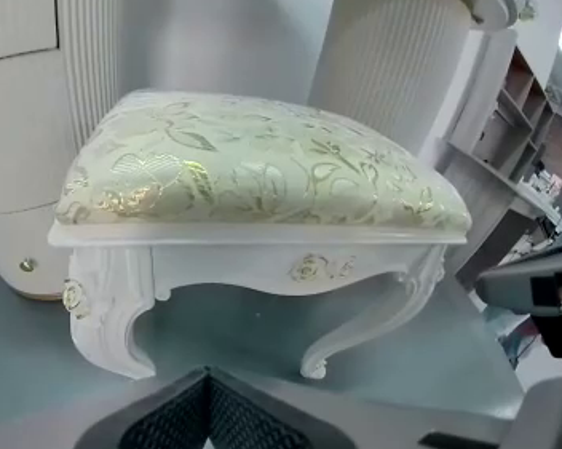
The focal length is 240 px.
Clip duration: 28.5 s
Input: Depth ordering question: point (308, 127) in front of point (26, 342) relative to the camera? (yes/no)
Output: Yes
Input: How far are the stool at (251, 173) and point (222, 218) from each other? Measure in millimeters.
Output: ~26mm
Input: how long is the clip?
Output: 28.5 s
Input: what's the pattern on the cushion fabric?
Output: Shiny gold floral and leaf design
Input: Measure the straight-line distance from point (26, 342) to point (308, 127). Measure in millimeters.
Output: ~594mm
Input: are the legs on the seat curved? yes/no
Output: Yes, they're curved.
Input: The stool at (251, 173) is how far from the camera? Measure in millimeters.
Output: ~117mm
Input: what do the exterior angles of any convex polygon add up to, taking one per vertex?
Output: They always add up to 360 degrees.
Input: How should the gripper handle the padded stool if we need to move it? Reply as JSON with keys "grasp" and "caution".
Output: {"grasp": "hold the rigid white frame under the cushion", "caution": "avoid snagging the fabric or scraping the painted carvings"}
